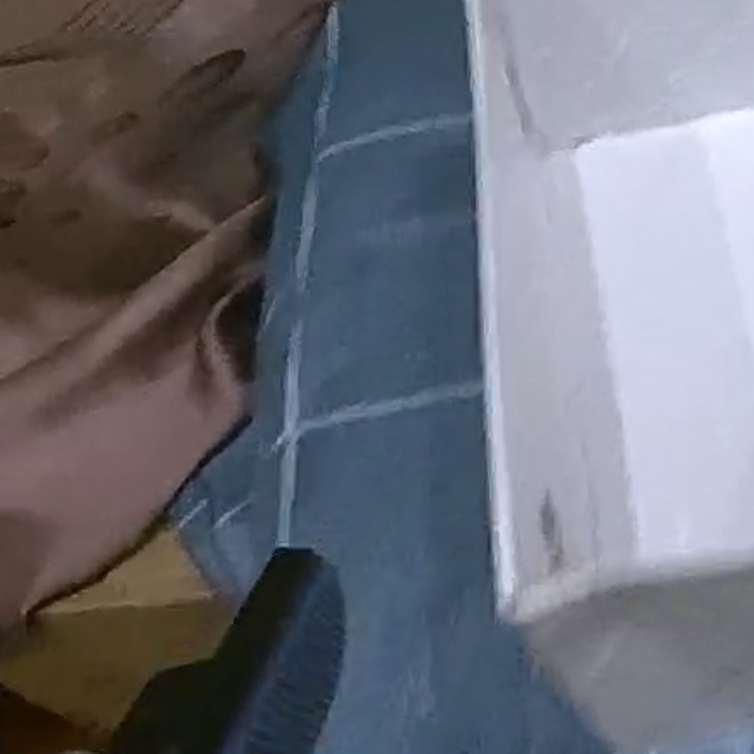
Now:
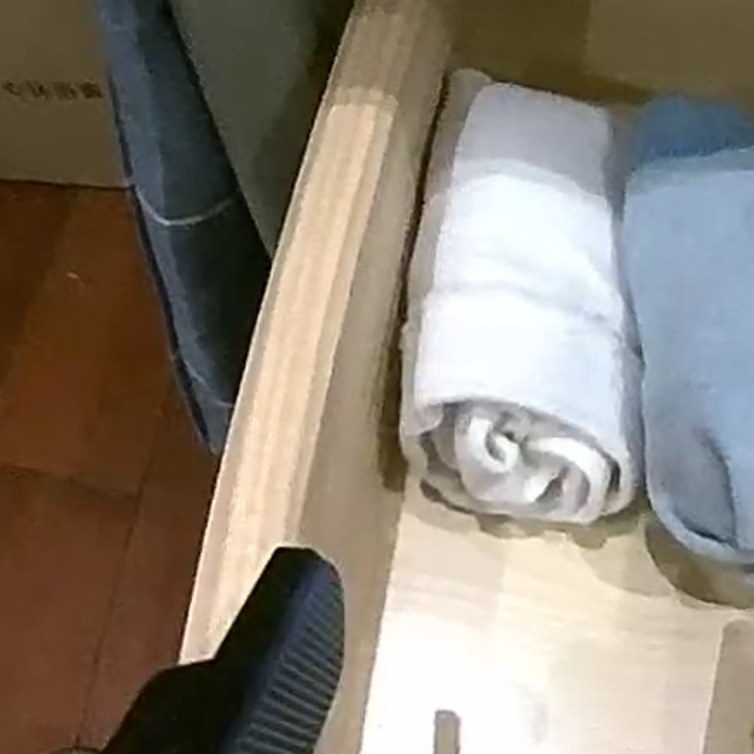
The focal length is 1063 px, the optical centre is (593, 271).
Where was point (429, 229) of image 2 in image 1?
out of view
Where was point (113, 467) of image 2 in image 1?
out of view
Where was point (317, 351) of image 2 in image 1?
out of view
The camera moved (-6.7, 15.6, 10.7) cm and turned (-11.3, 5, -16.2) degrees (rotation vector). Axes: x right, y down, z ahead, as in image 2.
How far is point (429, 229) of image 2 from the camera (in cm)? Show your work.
Same point in image 1: out of view, so can't triangulate
Depth by eye ≈ 21.4 cm
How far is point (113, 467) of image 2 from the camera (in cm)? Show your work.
Same point in image 1: out of view, so can't triangulate
Depth by eye ≈ 55.1 cm
